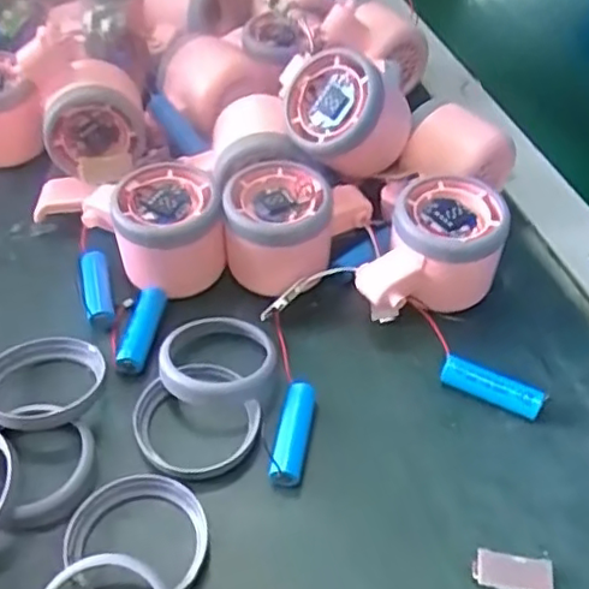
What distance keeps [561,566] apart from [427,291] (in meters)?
0.145

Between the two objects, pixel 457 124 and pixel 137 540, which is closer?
pixel 137 540

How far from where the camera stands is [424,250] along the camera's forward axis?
13.96 inches

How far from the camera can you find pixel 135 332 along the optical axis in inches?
14.41

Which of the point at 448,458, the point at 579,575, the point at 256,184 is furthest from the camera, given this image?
the point at 256,184

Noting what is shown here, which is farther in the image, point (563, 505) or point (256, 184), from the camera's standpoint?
point (256, 184)

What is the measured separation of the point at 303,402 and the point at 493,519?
0.100m

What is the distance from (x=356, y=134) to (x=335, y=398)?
0.141 meters

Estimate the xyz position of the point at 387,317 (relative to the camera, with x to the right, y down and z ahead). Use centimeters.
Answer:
(5.0, 1.3, 38.2)

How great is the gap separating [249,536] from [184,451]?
0.177ft

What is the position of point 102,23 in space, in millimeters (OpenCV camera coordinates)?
(-119, -168, 443)

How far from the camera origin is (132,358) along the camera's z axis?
35.1cm

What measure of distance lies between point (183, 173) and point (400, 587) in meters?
0.233

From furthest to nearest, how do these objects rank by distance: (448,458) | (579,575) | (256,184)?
(256,184), (448,458), (579,575)

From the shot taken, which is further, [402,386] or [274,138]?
[274,138]

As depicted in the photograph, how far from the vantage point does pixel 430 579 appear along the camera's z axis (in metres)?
0.290

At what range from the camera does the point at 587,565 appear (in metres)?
0.294

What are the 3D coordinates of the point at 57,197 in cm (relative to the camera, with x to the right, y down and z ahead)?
(-13.9, -5.7, 41.7)

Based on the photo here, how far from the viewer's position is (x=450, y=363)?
34.9 centimetres

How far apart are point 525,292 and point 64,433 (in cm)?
25.6

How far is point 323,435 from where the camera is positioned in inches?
13.20

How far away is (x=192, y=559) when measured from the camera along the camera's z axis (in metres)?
0.290

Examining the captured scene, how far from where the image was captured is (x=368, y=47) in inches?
18.91
